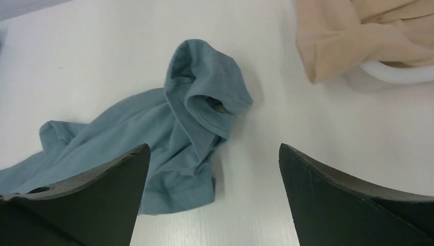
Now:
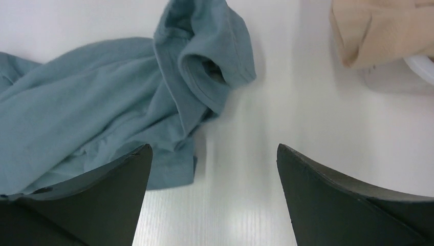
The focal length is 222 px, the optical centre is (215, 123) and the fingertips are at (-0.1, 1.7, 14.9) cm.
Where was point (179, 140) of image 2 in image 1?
[197, 165]
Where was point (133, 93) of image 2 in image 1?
[156, 133]
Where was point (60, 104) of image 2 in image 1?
[103, 153]
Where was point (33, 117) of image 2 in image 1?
[84, 165]
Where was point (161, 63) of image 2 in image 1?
[172, 106]
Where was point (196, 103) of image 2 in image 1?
[206, 132]
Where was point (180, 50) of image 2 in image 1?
[185, 94]
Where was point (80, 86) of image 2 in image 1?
[116, 136]
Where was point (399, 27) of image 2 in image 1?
[339, 47]
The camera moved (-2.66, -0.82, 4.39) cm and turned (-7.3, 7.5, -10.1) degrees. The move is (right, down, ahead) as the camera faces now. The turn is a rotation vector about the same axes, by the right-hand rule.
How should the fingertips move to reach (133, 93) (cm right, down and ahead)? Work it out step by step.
In image 1: (156, 133)
Lens distortion: small
Without the rotation = (156, 133) rotated by (7.3, -7.5, 10.1) degrees = (125, 91)
Shift in x = 125 - 133 = -8 px, too small to triangulate
Estimated depth: about 23.4 cm
Right of the camera = (x - centre x) * depth / focal length = (133 - 215) * 23.4 / 222 = -8.6 cm
Down from the camera = (y - centre y) * depth / focal length = (93 - 123) * 23.4 / 222 = -3.2 cm
From the fingertips = (right, down, depth) - fingertips = (-8.6, -3.2, 23.4) - (-0.1, 1.7, 14.9) = (-8.5, -4.9, 8.5) cm
Between the fingers? no
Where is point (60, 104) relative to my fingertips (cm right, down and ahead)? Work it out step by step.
In image 1: (103, 153)
Lens distortion: small
Without the rotation = (103, 153) rotated by (7.3, -7.5, 10.1) degrees = (63, 102)
Shift in x = 63 - 60 = 3 px, too small to triangulate
Estimated depth: about 23.0 cm
Right of the camera: about -16.3 cm
Down from the camera: about -2.0 cm
From the fingertips = (right, down, depth) - fingertips = (-16.3, -2.0, 23.0) - (-0.1, 1.7, 14.9) = (-16.2, -3.7, 8.1) cm
Between the fingers? no
